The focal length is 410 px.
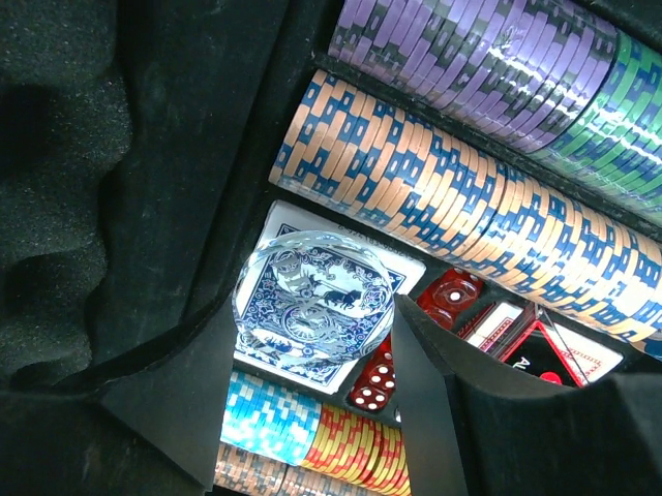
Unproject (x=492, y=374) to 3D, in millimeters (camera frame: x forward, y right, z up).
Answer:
(76, 30, -23)

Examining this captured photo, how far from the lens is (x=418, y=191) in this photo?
0.404 ft

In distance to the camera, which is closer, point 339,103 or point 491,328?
point 339,103

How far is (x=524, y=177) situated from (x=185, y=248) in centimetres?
11.5

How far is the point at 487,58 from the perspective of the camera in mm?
102

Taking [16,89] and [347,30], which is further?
[347,30]

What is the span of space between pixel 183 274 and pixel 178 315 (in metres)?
0.023

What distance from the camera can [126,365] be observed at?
0.082 m

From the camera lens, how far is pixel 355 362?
195 millimetres

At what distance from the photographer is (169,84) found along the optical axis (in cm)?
10.2

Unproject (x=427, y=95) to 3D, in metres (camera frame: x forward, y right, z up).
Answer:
(0.114, 0.026, 0.044)

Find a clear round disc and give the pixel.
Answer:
[313, 301]

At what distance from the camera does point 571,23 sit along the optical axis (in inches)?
3.92

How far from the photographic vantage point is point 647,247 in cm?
13.7

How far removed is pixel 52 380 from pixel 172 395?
0.351 ft

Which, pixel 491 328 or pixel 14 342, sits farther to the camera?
pixel 491 328

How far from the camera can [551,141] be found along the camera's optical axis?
4.48 inches

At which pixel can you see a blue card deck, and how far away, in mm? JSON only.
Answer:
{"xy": [299, 347], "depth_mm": 183}

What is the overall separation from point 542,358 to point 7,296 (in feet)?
0.636
